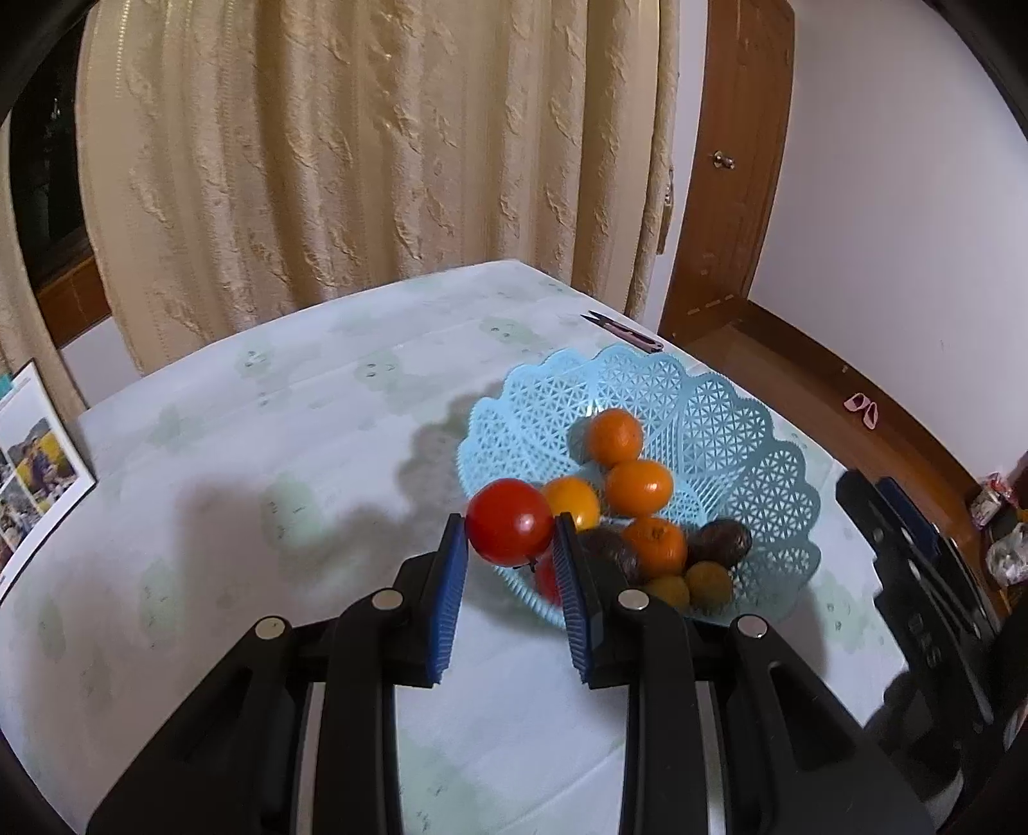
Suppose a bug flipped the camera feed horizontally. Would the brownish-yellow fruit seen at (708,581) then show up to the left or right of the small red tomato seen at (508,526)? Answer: Left
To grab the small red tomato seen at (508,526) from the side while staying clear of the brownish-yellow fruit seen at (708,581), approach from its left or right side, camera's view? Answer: Left
